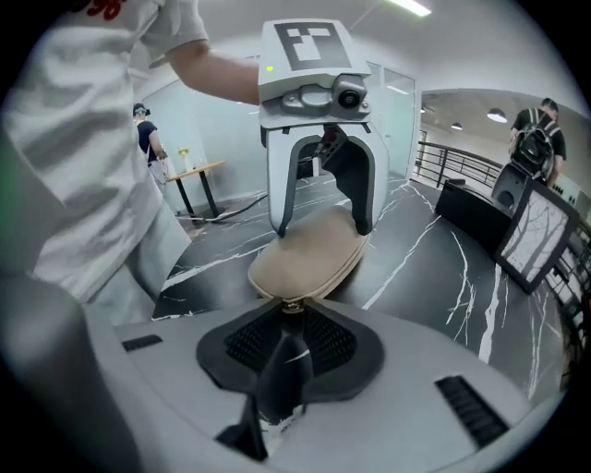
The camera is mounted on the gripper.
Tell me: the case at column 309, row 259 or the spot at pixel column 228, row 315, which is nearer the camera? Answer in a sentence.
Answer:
Between the case at column 309, row 259 and the spot at pixel column 228, row 315, the lens is nearest to the spot at pixel column 228, row 315.
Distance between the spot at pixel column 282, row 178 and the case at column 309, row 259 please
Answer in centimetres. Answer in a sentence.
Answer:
The distance from the spot at pixel column 282, row 178 to the case at column 309, row 259 is 7 centimeters.
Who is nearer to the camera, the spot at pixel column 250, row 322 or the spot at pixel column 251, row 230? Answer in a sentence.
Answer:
Comparing the spot at pixel column 250, row 322 and the spot at pixel column 251, row 230, the smaller distance from the camera belongs to the spot at pixel column 250, row 322.
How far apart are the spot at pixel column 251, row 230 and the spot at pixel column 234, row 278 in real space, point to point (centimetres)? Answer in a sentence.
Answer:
Between the spot at pixel column 251, row 230 and the spot at pixel column 234, row 278, the distance is 11 centimeters.
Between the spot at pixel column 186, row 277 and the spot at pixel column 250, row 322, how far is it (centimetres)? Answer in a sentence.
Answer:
The distance separating the spot at pixel column 250, row 322 and the spot at pixel column 186, row 277 is roughly 17 centimeters.
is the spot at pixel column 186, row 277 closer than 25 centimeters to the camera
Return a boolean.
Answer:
true
